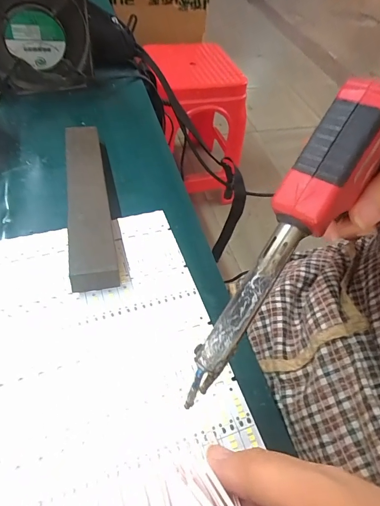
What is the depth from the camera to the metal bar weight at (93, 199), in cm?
28.9
